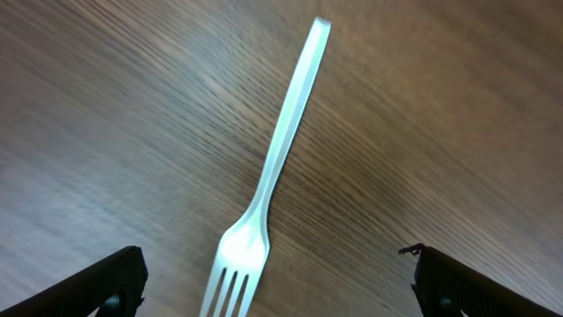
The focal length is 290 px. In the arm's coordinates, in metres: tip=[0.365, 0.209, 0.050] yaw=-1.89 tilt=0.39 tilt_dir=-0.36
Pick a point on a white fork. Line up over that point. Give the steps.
White fork: at (243, 249)
Spot straight below the gripper: (278, 212)
Error right in the picture ≈ -0.020 m
Error up in the picture ≈ -0.020 m
Picture right, in the arm's axes = (cos(yaw), sin(yaw)) = (cos(-1.89), sin(-1.89)) = (-0.314, -0.949)
Picture up, in the arm's axes = (-sin(yaw), cos(yaw)) = (0.949, -0.314)
Move = error right × picture right + error up × picture up = -0.020 × (-0.314, -0.949) + (-0.020) × (0.949, -0.314) = (-0.013, 0.025) m
Target = tip + move = (0.365, 0.209) + (-0.013, 0.025) = (0.352, 0.234) m
Length of the move = √((-0.013)² + 0.025²) = 0.028 m
Lined up before moving (within 0.02 m)? 0.028 ≥ 0.02, so no
